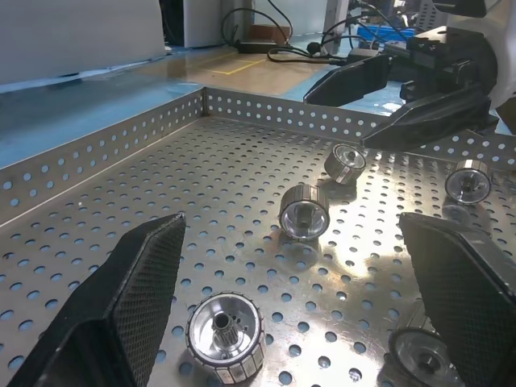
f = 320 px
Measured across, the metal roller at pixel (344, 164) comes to 0.033 metres.
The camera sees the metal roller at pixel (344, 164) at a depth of 0.293 metres.
